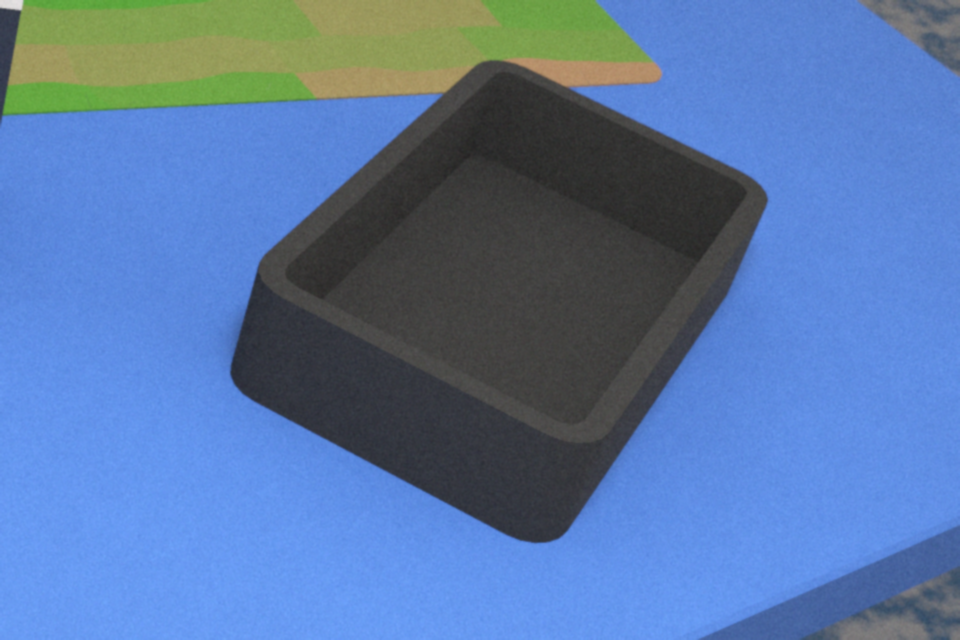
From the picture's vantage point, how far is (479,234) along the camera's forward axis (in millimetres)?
708

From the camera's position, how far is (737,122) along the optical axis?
82.9 cm

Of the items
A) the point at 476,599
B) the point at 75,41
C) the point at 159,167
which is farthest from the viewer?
the point at 75,41

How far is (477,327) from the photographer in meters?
0.665

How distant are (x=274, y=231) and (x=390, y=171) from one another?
0.161 feet

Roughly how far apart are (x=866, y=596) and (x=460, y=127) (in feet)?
0.679

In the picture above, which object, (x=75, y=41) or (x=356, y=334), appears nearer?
(x=356, y=334)

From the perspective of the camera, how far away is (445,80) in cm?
78.8

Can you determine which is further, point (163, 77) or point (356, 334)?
point (163, 77)

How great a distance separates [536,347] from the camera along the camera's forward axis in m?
0.666

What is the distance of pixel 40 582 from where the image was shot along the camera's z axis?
0.530 metres

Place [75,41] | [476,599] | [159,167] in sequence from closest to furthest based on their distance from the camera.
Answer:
[476,599] < [159,167] < [75,41]

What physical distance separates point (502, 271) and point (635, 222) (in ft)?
0.215

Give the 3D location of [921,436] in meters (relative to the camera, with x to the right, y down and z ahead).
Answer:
(0.146, 0.038, 0.693)

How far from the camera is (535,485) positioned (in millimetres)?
583

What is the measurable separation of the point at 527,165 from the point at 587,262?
0.050 m

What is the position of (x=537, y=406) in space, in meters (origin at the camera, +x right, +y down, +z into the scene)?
(0.018, 0.026, 0.642)

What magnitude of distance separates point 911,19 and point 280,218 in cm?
227.6

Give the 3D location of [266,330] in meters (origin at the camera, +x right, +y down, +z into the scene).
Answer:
(-0.061, 0.003, 0.596)

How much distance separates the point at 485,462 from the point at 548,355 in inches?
3.37

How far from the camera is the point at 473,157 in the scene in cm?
74.6

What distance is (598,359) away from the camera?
2.199 ft
